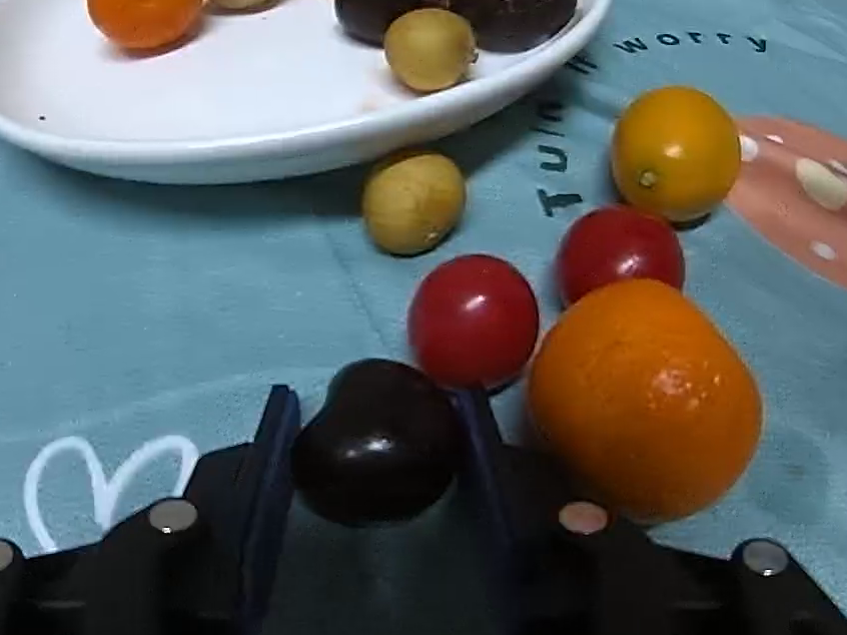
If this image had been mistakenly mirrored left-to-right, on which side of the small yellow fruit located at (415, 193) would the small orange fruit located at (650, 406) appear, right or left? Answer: Left
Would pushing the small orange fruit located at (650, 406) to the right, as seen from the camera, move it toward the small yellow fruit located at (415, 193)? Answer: No
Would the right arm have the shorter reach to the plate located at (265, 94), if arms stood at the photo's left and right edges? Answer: No
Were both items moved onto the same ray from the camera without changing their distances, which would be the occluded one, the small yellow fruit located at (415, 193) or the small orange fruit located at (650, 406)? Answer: The small yellow fruit
